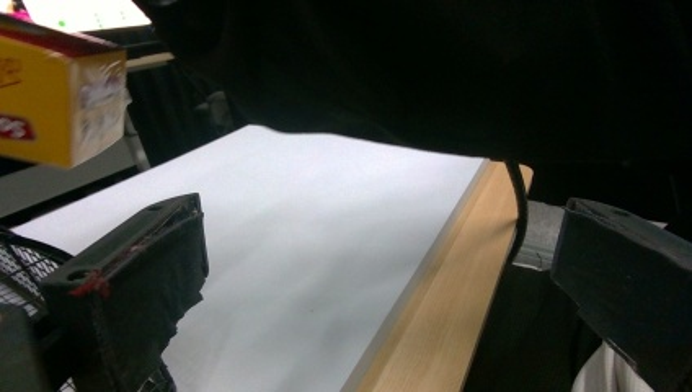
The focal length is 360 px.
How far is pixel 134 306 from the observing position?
0.222 feet

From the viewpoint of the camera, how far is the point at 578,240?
0.08 metres

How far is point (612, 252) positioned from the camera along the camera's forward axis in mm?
74

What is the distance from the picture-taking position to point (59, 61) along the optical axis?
0.14 meters

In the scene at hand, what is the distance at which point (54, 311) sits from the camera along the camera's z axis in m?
0.06

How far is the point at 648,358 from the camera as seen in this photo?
0.07m

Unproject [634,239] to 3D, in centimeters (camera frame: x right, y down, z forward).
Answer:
(5.8, 0.9, 7.0)

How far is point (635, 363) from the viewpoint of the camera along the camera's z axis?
7.1 cm

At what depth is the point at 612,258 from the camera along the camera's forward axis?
0.242 feet

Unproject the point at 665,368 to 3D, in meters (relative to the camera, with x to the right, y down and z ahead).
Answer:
(0.059, 0.032, 0.066)

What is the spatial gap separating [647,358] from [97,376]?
4.04 inches

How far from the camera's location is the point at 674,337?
6.4 centimetres

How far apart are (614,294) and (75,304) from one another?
10.2cm

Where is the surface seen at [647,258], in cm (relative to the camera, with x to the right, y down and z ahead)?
(5.8, 1.2, 6.7)
